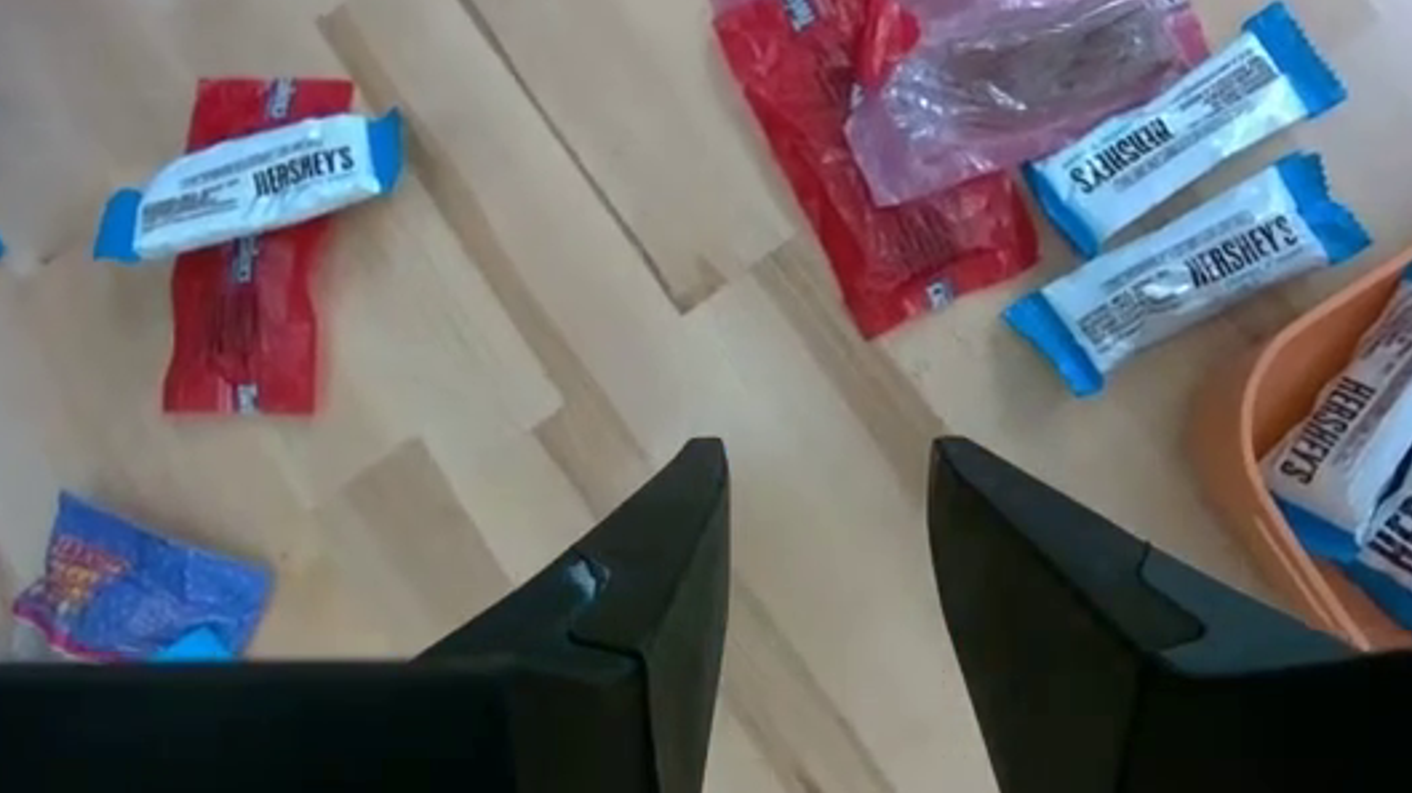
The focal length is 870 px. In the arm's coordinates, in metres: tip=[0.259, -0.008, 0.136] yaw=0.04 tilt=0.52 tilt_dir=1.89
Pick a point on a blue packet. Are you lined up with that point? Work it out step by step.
Blue packet: at (140, 596)
Where the gripper would land: (883, 469)
Offset right in the picture: about -0.220 m
Offset up in the picture: about -0.039 m
Picture right, in the arm's axes = (cos(yaw), sin(yaw)) = (cos(0.04), sin(0.04)) = (0.999, 0.040)
Picture up, in the arm's axes = (-sin(yaw), cos(yaw)) = (-0.040, 0.999)
Move = offset right * picture right + offset up * picture up = -0.220 * (0.999, 0.040) + (-0.039) * (-0.040, 0.999) = (-0.218, -0.048) m
New position = tip + move = (0.259, -0.008) + (-0.218, -0.048) = (0.041, -0.056) m
Distance to move = sqrt((-0.218)^2 + (-0.048)^2) = 0.223 m
Lined up (within 0.02 m)? 0.223 >= 0.02, so no
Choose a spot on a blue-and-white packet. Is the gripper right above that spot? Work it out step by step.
Blue-and-white packet: at (1271, 230)
Where the gripper would land: (883, 469)
Offset right in the picture: about 0.107 m
Offset up in the picture: about 0.065 m
Picture right, in the arm's axes = (cos(yaw), sin(yaw)) = (cos(0.04), sin(0.04)) = (0.999, 0.040)
Picture up, in the arm's axes = (-sin(yaw), cos(yaw)) = (-0.040, 0.999)
Move = offset right * picture right + offset up * picture up = 0.107 * (0.999, 0.040) + 0.065 * (-0.040, 0.999) = (0.104, 0.069) m
New position = tip + move = (0.259, -0.008) + (0.104, 0.069) = (0.363, 0.061) m
Distance to move = sqrt(0.104^2 + 0.069^2) = 0.125 m
Lined up (within 0.02 m)? 0.125 >= 0.02, so no
